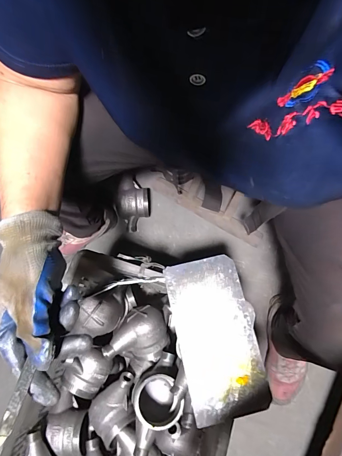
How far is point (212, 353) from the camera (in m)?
0.466
